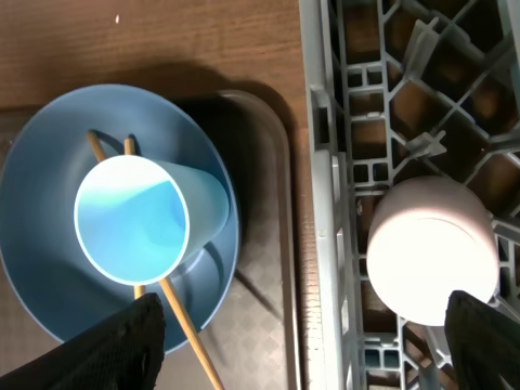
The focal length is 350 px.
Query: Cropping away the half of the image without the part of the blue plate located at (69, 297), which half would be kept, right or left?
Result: left
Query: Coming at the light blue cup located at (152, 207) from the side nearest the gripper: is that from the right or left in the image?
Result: right
